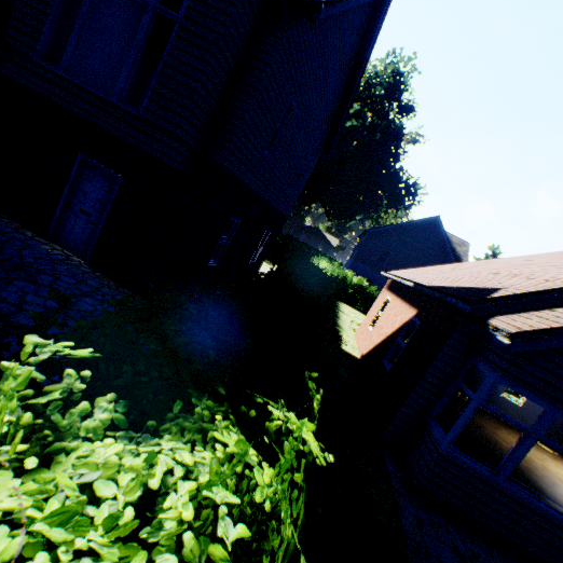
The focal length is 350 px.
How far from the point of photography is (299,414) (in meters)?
2.27

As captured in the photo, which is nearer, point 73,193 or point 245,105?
point 245,105

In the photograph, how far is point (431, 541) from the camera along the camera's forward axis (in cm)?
511

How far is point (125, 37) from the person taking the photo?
15.8 metres

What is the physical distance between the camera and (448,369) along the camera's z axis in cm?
703

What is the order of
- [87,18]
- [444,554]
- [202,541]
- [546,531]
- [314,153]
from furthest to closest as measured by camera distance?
[314,153] → [87,18] → [546,531] → [444,554] → [202,541]

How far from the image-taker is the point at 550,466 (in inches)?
513

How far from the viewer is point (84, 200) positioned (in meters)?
8.11

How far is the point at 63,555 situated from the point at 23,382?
44 cm

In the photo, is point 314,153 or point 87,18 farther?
point 314,153

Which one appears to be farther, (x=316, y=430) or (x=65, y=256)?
(x=65, y=256)

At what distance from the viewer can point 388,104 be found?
46203 millimetres

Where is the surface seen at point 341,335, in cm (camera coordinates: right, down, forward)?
(266, 247, 1550)

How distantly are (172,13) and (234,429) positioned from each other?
24.1ft

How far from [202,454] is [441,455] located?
6196mm

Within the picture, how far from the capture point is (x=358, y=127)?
37249mm

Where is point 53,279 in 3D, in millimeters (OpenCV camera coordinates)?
(-4463, -24, 6593)

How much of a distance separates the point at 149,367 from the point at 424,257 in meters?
38.2

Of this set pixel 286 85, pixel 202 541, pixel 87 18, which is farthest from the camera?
pixel 286 85

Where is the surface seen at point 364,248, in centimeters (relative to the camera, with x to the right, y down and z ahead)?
(873, -343, 3725)

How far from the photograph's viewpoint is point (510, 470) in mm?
5880

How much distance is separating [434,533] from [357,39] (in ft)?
46.0

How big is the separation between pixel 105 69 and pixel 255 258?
35.4ft
